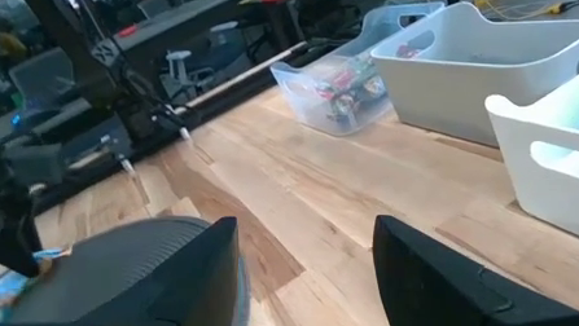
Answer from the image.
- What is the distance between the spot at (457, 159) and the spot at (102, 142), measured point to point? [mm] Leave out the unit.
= 675
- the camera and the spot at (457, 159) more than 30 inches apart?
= No.
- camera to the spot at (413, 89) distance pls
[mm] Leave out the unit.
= 408
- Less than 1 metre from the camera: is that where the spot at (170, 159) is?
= Yes.
